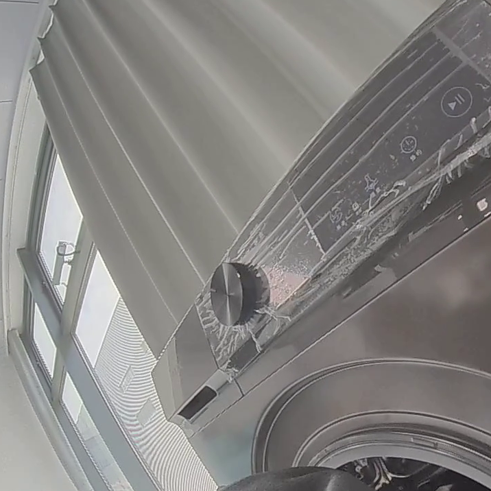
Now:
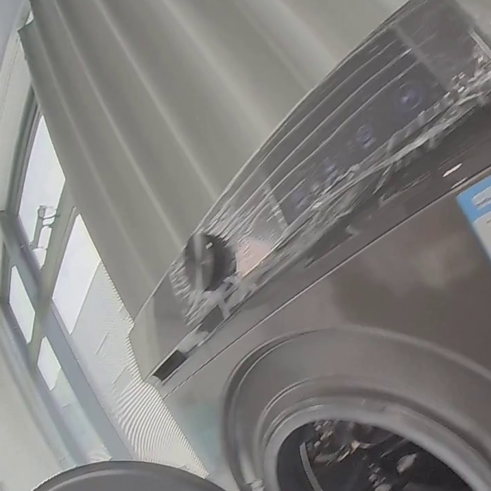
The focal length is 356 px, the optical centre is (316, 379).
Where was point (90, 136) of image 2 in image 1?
[107, 172]
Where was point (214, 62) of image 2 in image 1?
[227, 93]
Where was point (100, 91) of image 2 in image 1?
[115, 127]
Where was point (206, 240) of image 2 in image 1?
[235, 269]
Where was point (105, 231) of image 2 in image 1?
[125, 267]
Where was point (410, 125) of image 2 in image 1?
[461, 133]
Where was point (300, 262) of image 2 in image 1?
[341, 288]
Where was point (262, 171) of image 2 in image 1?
[294, 192]
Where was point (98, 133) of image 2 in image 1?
[115, 169]
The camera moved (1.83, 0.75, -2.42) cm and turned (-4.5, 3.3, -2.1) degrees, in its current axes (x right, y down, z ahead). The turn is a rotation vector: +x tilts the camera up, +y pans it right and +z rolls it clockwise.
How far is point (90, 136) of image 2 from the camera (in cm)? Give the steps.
Same point in image 1: (107, 172)
Lens distortion: too large to triangulate
Estimated depth ~ 95.0 cm
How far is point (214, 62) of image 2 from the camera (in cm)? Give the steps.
Same point in image 1: (227, 93)
Lens distortion: too large to triangulate
Estimated depth ~ 65.9 cm
